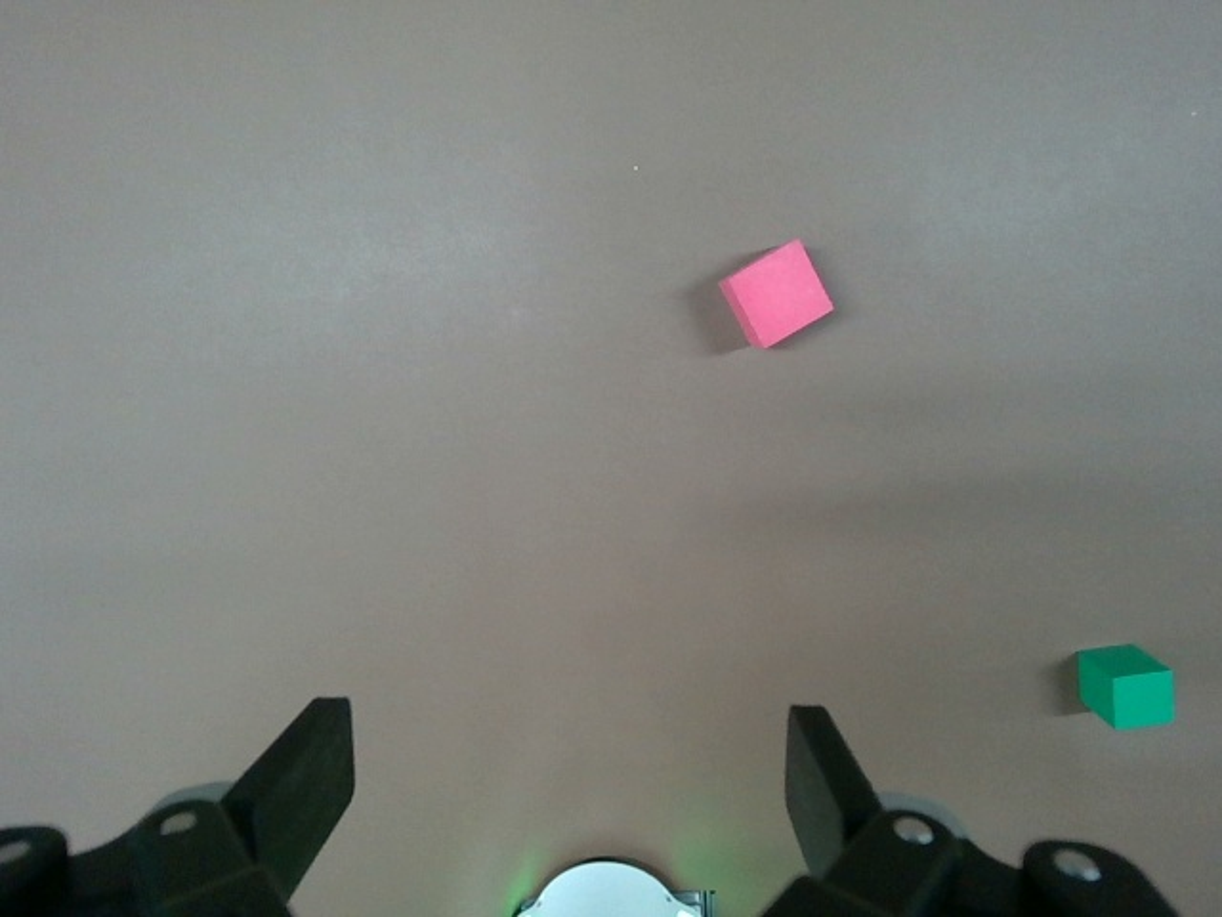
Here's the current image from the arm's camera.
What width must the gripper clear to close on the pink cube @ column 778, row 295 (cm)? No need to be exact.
Around 6 centimeters across.
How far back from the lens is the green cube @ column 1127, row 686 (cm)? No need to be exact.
Close to 62 centimeters.
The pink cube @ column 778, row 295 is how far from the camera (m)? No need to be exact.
Maybe 0.55 meters.
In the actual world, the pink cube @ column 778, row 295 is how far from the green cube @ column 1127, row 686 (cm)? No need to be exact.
My estimate is 45 centimeters.
